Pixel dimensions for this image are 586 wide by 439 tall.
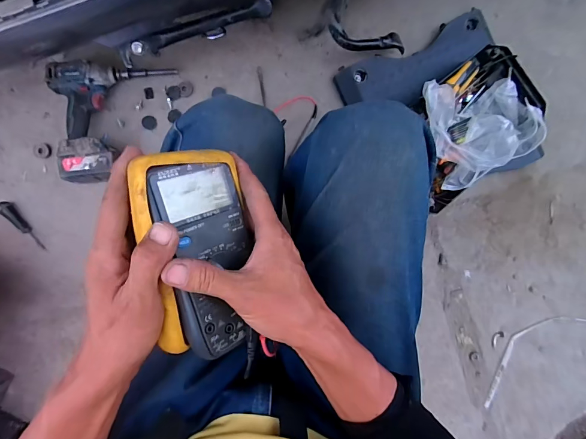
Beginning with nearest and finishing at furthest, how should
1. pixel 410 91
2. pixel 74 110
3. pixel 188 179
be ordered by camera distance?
pixel 188 179
pixel 74 110
pixel 410 91

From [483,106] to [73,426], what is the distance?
0.836 meters

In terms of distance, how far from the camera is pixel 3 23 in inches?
16.46

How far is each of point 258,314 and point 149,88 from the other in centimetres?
64.4

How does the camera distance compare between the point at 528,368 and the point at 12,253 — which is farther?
the point at 528,368

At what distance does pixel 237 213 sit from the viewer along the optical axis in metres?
0.304

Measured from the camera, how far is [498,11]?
77.8 cm

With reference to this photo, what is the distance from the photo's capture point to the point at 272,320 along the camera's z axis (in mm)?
265

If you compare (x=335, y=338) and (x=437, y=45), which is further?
(x=437, y=45)

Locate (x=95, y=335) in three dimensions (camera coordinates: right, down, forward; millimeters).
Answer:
(-146, 86, 252)

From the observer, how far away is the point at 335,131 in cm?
31.8

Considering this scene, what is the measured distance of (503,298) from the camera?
799 millimetres

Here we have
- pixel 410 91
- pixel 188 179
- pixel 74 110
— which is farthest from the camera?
pixel 410 91

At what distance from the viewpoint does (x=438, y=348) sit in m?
0.781

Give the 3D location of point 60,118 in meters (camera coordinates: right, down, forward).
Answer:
(-0.494, -0.214, 0.725)

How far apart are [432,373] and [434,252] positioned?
275 mm

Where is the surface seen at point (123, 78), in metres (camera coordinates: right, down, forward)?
(-0.350, -0.292, 0.707)

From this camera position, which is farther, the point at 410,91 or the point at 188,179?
the point at 410,91

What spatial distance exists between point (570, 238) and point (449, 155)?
40.3 centimetres

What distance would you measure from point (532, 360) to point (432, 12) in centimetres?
83.8

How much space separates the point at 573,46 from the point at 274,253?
36.89 inches

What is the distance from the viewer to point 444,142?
2.172 ft

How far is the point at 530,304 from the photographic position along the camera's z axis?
0.803m
